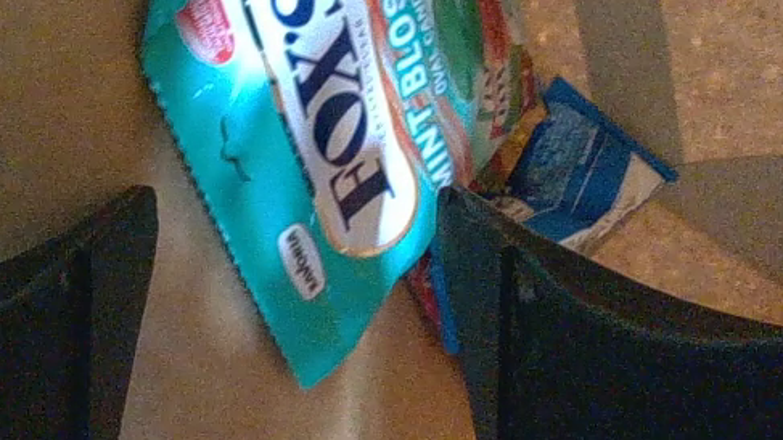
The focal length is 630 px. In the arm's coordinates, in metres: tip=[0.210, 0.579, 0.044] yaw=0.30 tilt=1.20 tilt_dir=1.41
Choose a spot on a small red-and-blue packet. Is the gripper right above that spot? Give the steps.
Small red-and-blue packet: pixel (579, 171)
Spot straight below the gripper: (256, 197)
Gap right in the picture ≈ 0.137 m
Gap up in the picture ≈ 0.008 m
Picture right, in the arm's axes = (cos(yaw), sin(yaw)) = (cos(0.30), sin(0.30)) = (0.955, 0.296)
Picture up, in the arm's axes = (-sin(yaw), cos(yaw)) = (-0.296, 0.955)
Move = gap right × picture right + gap up × picture up = 0.137 × (0.955, 0.296) + 0.008 × (-0.296, 0.955) = (0.128, 0.048) m
Goal = tip + move = (0.210, 0.579) + (0.128, 0.048) = (0.338, 0.627) m
Distance to move = √(0.128² + 0.048²) = 0.137 m
Lined up (within 0.02 m)? 0.137 ≥ 0.02, so no
